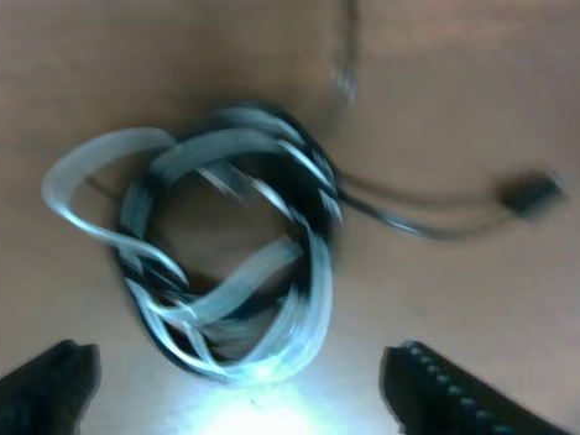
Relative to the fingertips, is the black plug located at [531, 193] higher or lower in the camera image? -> higher
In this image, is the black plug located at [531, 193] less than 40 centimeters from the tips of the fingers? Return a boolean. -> true
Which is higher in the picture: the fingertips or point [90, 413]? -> the fingertips
